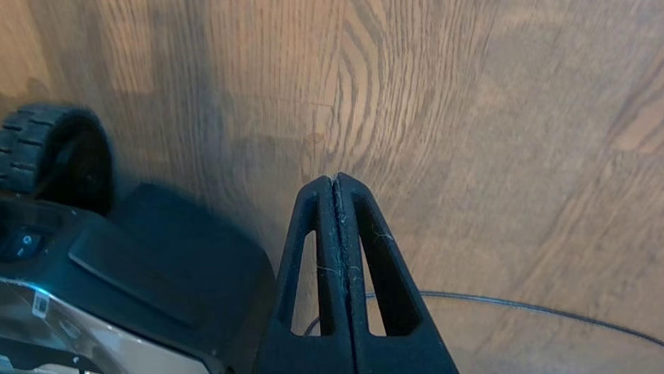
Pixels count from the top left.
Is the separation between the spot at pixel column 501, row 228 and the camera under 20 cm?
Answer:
No.
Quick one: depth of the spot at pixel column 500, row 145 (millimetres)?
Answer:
Approx. 452 mm.
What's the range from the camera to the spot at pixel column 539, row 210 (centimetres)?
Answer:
Approx. 49.0 cm.
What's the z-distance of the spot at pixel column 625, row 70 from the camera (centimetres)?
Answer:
Approx. 39.5 cm.
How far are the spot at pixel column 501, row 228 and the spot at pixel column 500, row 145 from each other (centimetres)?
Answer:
Approx. 10.6 cm.
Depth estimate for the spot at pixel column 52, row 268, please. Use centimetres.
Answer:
Approx. 30.6 cm.
